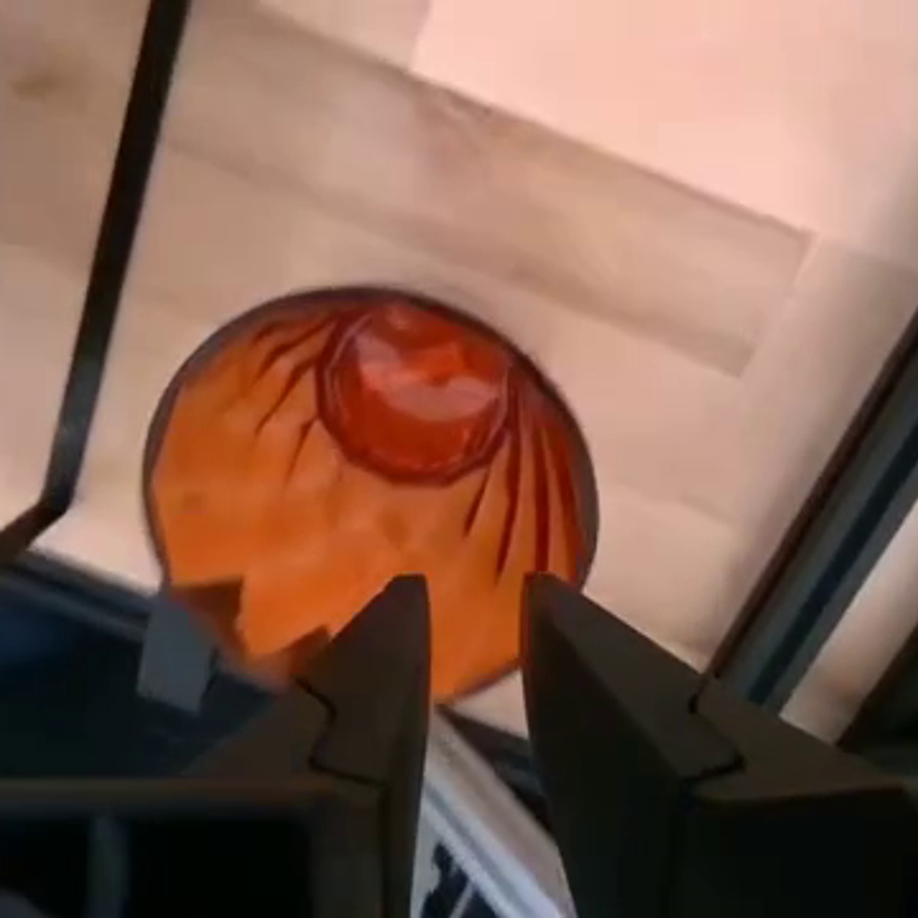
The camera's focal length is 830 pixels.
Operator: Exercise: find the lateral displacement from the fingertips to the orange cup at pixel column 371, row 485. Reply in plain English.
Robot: The lateral shift required before the jaws line up with the orange cup at pixel column 371, row 485 is 2.2 centimeters left.
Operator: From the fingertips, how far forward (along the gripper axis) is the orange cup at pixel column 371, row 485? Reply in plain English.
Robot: Projected onto the approach axis, the distance from the fingertips to the orange cup at pixel column 371, row 485 comes to 14.3 centimeters.
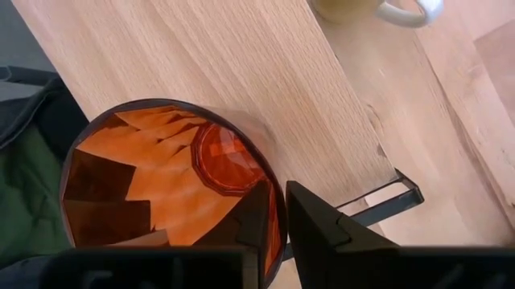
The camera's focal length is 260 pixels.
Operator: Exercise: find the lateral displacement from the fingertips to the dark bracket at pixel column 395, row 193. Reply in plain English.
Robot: The lateral shift required before the jaws line up with the dark bracket at pixel column 395, row 193 is 8.0 centimeters right.
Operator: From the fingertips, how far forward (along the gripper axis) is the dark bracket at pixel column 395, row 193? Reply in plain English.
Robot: Projected onto the approach axis, the distance from the fingertips to the dark bracket at pixel column 395, row 193 comes to 5.0 centimeters.
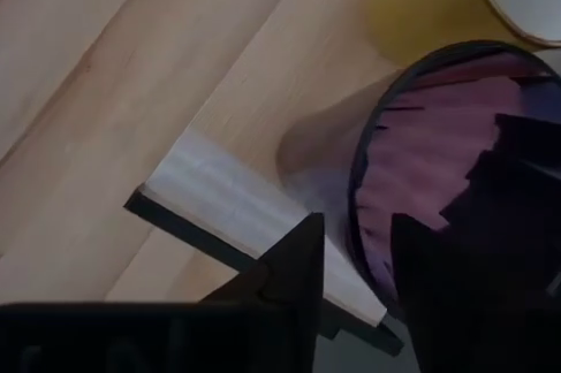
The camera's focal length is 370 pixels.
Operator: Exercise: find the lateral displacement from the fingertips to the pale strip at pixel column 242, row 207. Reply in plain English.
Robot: The lateral shift required before the jaws line up with the pale strip at pixel column 242, row 207 is 6.5 centimeters left.
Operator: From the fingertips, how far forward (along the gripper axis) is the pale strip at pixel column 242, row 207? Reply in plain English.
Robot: Projected onto the approach axis, the distance from the fingertips to the pale strip at pixel column 242, row 207 comes to 12.8 centimeters.
